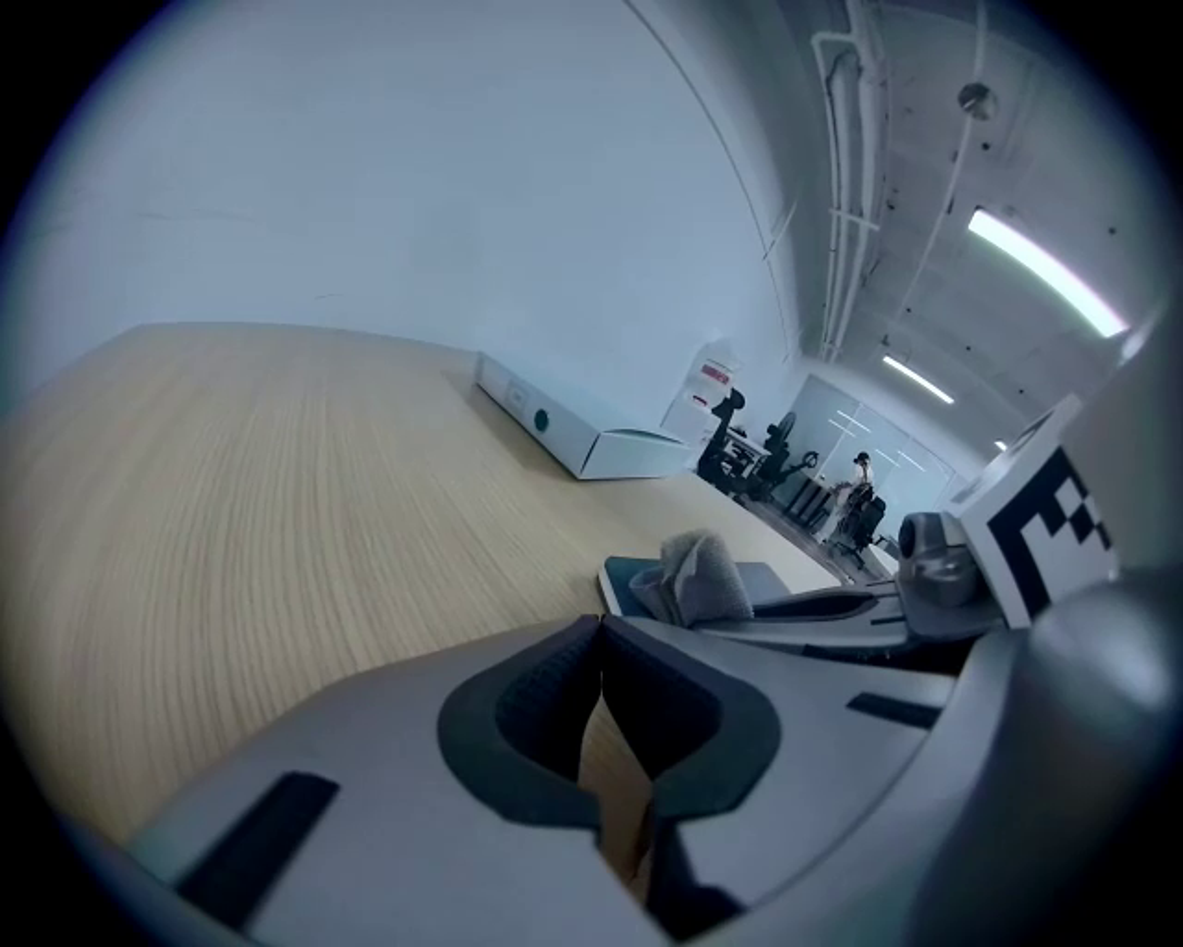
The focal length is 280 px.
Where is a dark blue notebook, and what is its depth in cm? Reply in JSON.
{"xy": [762, 583], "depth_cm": 23.6}
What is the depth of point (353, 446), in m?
0.188
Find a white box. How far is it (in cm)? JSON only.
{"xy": [585, 431], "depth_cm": 28.5}
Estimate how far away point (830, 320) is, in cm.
274.0
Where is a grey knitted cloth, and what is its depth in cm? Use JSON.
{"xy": [695, 583], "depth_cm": 13.0}
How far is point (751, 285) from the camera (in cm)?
168.1
